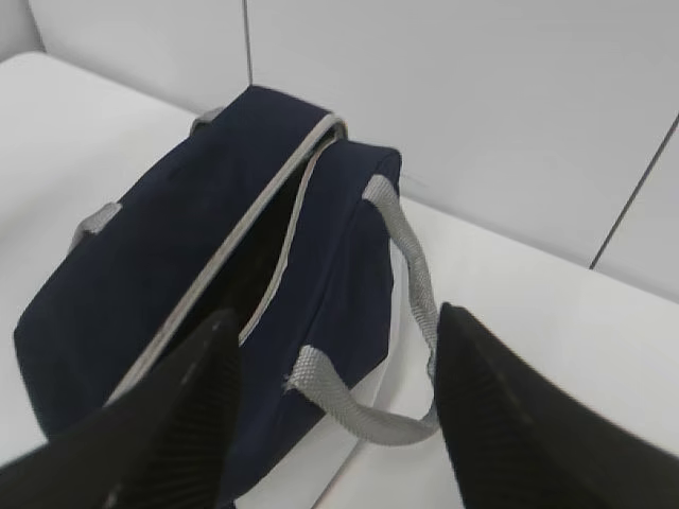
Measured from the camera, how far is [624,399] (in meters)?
0.41

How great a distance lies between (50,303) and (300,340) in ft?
0.36

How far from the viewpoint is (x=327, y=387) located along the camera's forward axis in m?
0.22

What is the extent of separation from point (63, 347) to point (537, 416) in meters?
0.21

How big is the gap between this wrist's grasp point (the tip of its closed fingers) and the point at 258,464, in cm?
10.4

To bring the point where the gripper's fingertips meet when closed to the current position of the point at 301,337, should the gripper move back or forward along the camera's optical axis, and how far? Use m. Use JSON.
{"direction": "forward", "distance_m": 0.096}

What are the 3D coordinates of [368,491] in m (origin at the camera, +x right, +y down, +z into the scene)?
(0.018, 0.178, 0.363)

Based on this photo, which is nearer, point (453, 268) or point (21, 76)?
point (453, 268)

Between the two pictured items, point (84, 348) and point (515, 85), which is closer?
point (84, 348)

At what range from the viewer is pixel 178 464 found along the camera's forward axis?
0.08m

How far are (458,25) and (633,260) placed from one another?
264 mm

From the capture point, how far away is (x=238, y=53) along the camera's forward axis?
596 mm

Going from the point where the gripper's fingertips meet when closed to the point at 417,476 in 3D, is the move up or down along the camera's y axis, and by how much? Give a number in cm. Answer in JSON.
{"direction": "down", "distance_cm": 14.5}

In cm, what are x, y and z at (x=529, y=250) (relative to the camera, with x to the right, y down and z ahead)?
(18.5, 1.6, 51.5)

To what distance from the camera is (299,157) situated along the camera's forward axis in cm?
32.0

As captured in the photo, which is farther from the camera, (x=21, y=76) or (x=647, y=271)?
(x=21, y=76)

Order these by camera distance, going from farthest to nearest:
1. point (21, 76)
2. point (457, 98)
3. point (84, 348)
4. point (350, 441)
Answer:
1. point (21, 76)
2. point (457, 98)
3. point (350, 441)
4. point (84, 348)

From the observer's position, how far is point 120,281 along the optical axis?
0.24 metres

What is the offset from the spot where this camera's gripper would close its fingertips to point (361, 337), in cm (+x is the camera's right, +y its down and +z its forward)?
(1.1, 2.7, 14.4)

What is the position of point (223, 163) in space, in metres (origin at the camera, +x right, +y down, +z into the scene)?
(-0.068, -0.041, 0.297)

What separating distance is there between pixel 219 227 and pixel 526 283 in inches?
12.65

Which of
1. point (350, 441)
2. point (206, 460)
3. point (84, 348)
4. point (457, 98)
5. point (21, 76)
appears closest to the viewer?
point (206, 460)

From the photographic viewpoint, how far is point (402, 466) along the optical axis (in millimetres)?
374

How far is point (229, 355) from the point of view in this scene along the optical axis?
0.11 metres

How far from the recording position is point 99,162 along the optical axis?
598 millimetres
